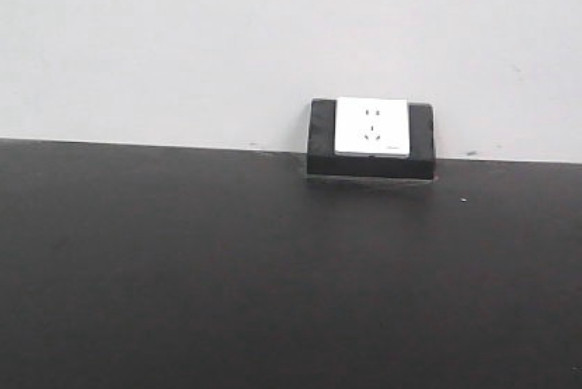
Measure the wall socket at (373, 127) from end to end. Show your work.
Actual span ≈ 8.3 cm
Edge pixels: (336, 126), (409, 128)
Span in the image = √((409 - 336)² + (128 - 126)²) = 73 px
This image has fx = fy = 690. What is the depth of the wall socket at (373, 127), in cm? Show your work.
Distance from the camera = focal length × actual span / span in the image = 690 × 8.3 / 73 = 78.5 cm
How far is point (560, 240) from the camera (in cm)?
63.8
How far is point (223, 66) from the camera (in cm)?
81.2
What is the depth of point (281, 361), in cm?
43.6
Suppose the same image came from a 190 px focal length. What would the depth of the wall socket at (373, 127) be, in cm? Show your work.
Distance from the camera = focal length × actual span / span in the image = 190 × 8.3 / 73 = 21.6 cm
